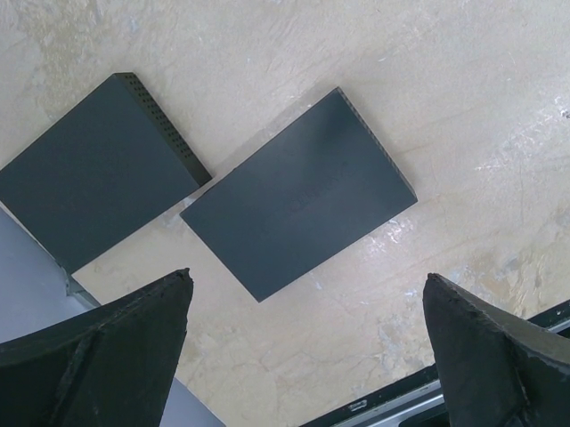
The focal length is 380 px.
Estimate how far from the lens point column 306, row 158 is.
About 276 mm.

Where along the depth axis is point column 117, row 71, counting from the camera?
About 311 mm.

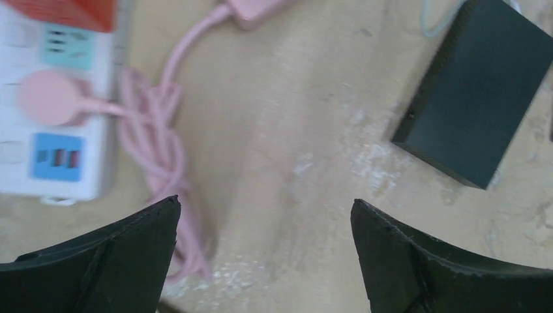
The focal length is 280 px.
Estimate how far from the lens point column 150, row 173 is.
About 198 mm.

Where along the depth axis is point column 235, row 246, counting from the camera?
About 260 mm.

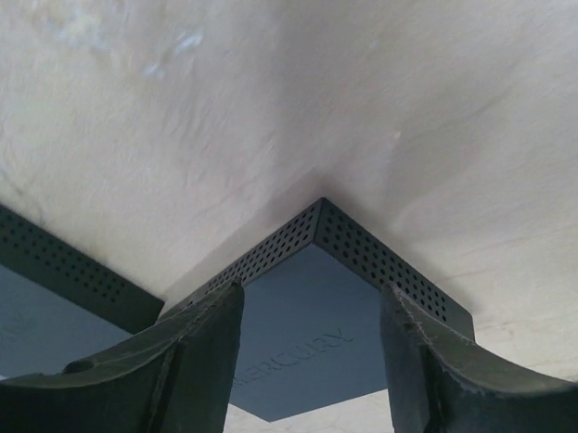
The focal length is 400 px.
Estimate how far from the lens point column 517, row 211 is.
About 138 mm.

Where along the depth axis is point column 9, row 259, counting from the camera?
About 196 mm.

